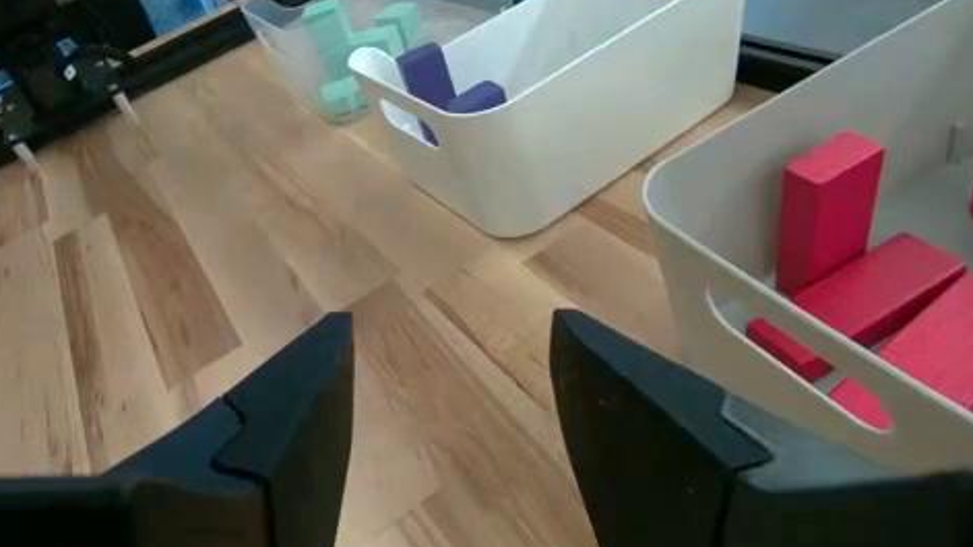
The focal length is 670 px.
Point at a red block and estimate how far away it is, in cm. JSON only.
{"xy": [831, 176], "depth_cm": 22.4}
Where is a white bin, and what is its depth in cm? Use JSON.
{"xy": [606, 54], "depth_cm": 31.1}
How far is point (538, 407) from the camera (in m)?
0.265
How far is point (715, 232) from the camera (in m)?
0.252
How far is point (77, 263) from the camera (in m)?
0.468
